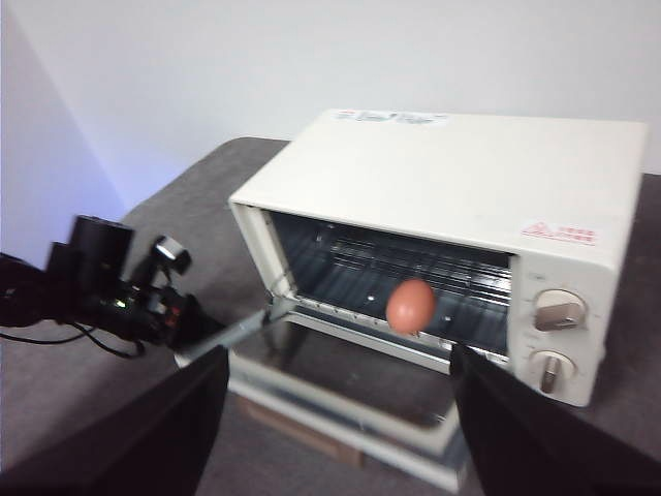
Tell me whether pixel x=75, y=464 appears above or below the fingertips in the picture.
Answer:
Pixel x=75, y=464 appears below the fingertips in the picture.
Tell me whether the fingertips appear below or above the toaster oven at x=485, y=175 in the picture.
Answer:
The fingertips appear below the toaster oven at x=485, y=175 in the picture.
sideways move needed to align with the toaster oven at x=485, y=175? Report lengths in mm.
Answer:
For the toaster oven at x=485, y=175: 134 mm right.
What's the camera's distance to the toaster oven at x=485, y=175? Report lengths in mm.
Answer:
Around 425 mm.
